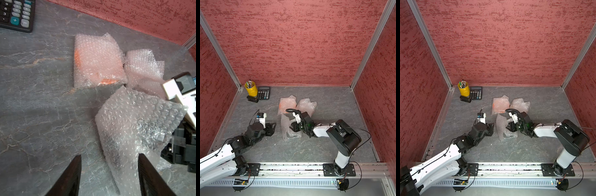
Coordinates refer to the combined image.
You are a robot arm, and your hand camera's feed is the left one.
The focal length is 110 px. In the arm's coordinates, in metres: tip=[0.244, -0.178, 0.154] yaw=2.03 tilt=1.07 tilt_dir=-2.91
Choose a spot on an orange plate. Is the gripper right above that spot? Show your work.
Orange plate: at (109, 81)
Going straight down, the gripper lands at: (80, 164)
Offset right in the image ≈ 0.047 m
Offset up in the image ≈ 0.185 m
Image right, in the arm's axes = (cos(yaw), sin(yaw)) = (cos(2.03), sin(2.03)) = (-0.443, 0.896)
Image up, in the arm's axes = (-sin(yaw), cos(yaw)) = (-0.896, -0.443)
Move = offset right × image right + offset up × image up = 0.047 × (-0.443, 0.896) + 0.185 × (-0.896, -0.443) = (-0.187, -0.040) m
New position = tip + move = (0.244, -0.178) + (-0.187, -0.040) = (0.057, -0.218) m
Length of the move = √((-0.187)² + (-0.040)²) = 0.191 m
Lined up (within 0.02 m)? 0.191 ≥ 0.02, so no
